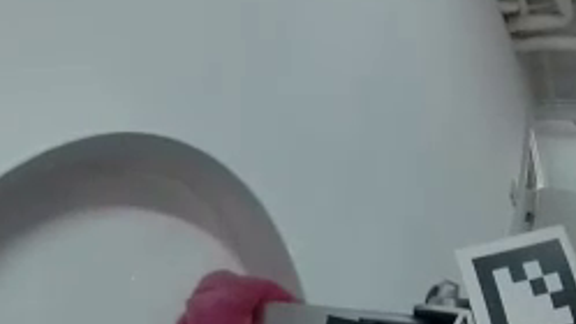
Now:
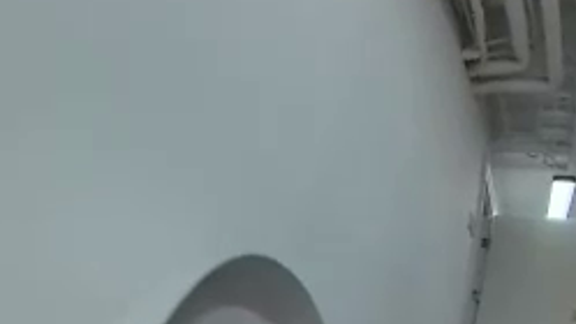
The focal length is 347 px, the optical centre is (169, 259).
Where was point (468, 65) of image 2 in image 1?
[507, 19]
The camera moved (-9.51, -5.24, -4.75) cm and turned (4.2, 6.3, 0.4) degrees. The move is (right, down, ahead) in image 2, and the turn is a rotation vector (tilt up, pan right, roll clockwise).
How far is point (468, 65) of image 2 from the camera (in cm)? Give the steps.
In image 1: (507, 19)
Lens distortion: too large to triangulate
Depth by eye ~ 142.4 cm
